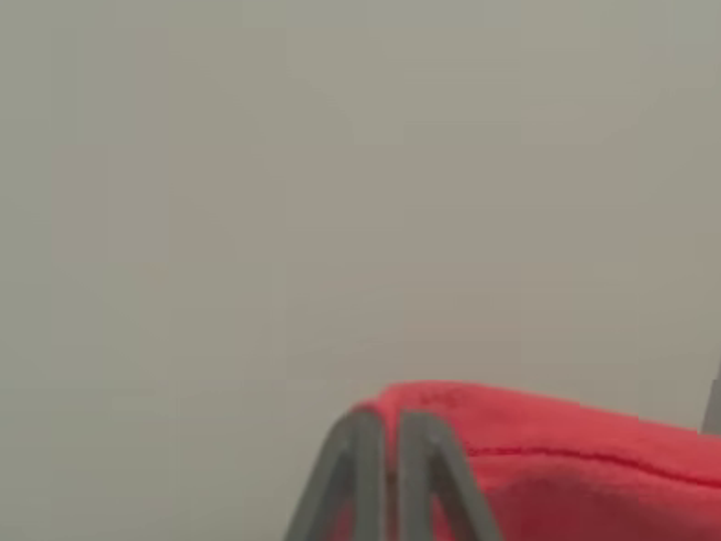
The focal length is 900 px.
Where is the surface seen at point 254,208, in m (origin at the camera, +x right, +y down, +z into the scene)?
(-0.041, -0.023, 0.360)

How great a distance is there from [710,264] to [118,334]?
283mm

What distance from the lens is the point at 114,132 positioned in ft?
1.12

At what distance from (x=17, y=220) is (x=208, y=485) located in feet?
0.45

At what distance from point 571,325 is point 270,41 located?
18.2cm

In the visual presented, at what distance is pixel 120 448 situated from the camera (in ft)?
1.25

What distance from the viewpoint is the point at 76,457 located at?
37.7cm

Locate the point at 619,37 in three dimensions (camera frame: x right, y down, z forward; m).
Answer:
(0.105, -0.094, 0.375)

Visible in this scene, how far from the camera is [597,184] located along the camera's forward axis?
397mm

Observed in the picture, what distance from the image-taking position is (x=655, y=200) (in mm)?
414

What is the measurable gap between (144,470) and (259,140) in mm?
150

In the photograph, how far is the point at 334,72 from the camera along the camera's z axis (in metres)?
0.35

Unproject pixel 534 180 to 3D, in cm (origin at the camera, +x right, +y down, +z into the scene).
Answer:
(7.4, -3.7, 38.5)

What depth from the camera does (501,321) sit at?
0.39 meters

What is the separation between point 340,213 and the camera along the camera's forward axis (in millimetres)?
366

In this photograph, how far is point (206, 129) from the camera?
0.35 m
